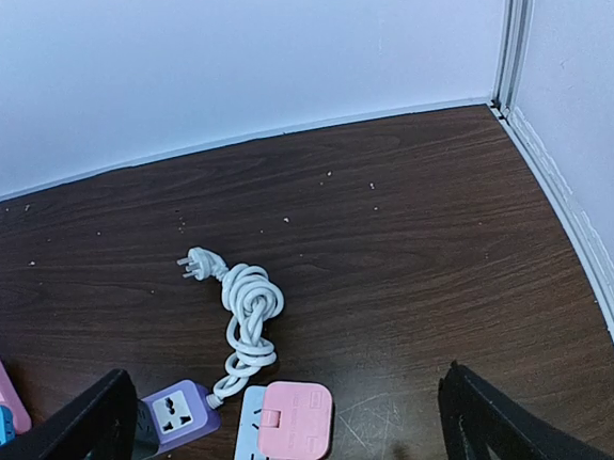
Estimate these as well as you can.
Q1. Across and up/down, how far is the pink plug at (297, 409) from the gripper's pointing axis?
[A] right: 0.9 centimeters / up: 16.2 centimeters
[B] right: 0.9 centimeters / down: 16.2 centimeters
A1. B

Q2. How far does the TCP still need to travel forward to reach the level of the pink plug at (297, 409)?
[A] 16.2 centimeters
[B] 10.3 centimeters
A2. B

